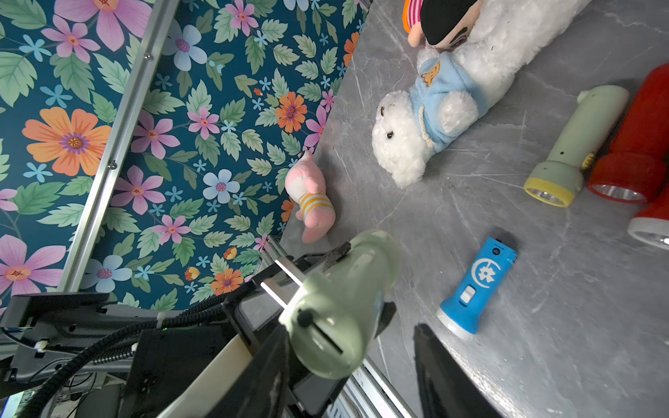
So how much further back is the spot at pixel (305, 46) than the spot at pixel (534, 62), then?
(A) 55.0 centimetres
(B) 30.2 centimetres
B
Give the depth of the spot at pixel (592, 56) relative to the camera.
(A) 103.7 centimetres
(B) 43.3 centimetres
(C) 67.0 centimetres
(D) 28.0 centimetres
D
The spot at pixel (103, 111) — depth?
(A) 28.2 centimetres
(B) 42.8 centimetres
B
